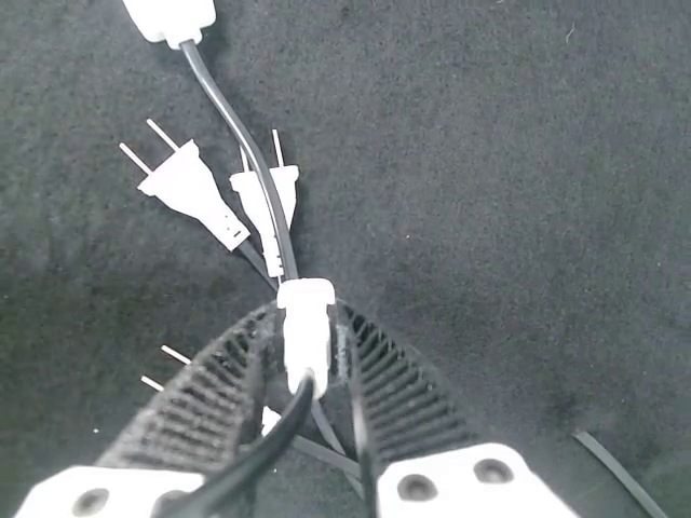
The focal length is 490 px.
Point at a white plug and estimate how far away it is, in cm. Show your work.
Location: (307, 338)
Edges: (284, 338), (329, 338)
Apparent span = 329 - 284 = 45 px
True span: about 1.1 cm
Distance = focal length * true span / apparent span = 490 * 1.1 / 45 = 12.0 cm
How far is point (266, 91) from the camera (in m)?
0.184
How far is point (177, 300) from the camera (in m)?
0.178
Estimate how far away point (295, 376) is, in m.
0.115
